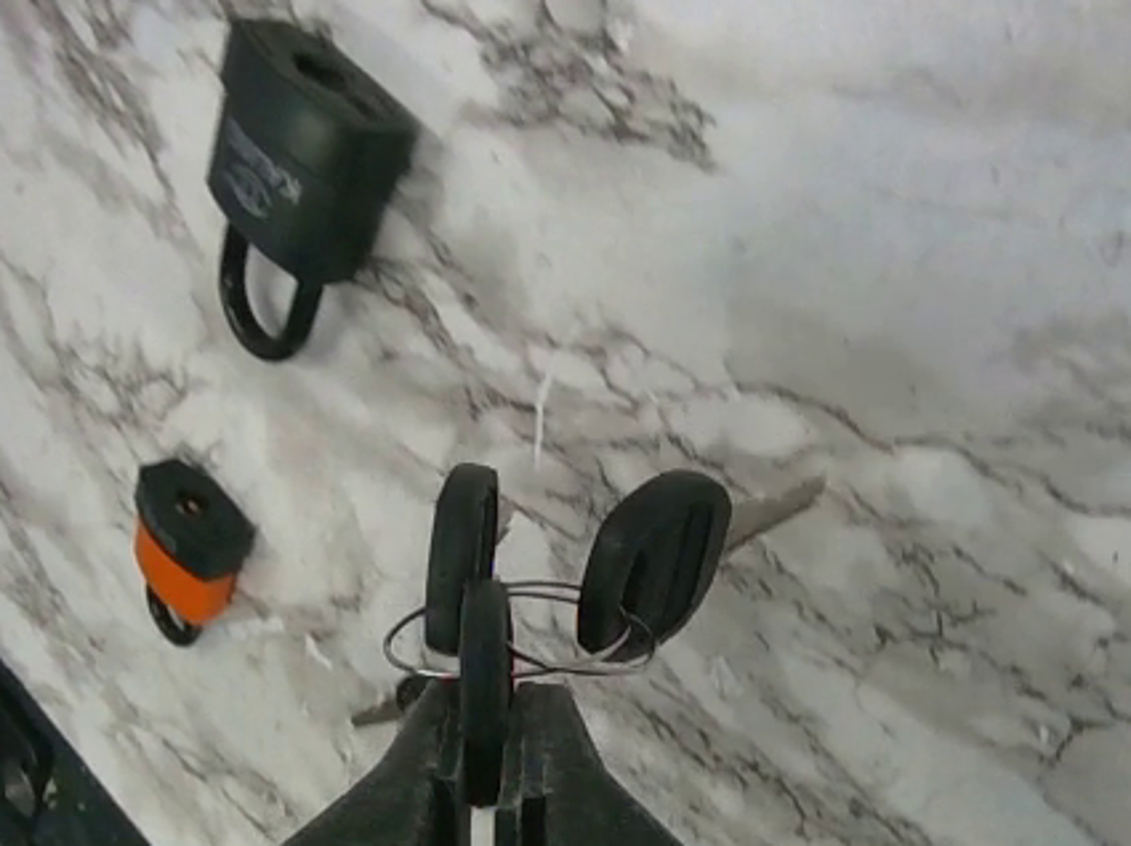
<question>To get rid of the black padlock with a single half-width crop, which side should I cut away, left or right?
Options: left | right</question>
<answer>left</answer>
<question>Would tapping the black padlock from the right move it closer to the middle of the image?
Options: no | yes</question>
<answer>no</answer>
